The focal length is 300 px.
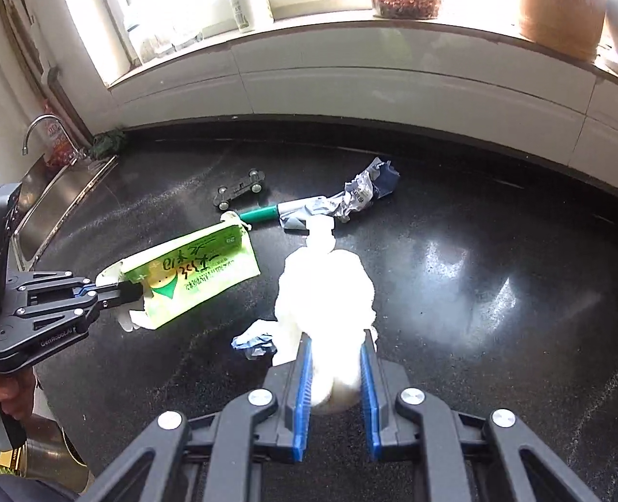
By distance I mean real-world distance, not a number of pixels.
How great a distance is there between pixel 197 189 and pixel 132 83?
36.1cm

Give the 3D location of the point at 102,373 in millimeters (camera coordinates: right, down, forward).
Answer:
(-248, 136, 264)

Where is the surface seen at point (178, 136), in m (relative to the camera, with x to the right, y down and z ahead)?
(-0.276, -0.240, 0.546)

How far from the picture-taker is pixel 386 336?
22.7 cm

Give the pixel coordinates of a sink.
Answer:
(54,208)

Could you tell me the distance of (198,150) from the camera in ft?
1.616

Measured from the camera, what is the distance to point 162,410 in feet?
0.744

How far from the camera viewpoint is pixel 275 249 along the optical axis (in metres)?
0.308

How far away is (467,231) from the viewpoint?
267mm

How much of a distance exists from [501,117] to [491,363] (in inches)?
10.05

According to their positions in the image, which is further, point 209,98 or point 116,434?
point 209,98

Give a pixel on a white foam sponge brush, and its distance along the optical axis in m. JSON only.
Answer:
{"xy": [325, 285], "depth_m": 0.129}

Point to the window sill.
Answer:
(338, 18)

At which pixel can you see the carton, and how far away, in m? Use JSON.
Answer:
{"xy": [189, 280], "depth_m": 0.217}

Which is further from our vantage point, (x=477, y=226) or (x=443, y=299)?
(x=477, y=226)

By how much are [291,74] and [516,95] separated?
10.84 inches

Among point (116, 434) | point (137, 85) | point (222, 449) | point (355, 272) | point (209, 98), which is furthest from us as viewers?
point (137, 85)

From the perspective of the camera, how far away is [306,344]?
0.103 metres

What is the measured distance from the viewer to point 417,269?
0.840 feet

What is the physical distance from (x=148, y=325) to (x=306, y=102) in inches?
13.18

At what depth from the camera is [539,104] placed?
210mm
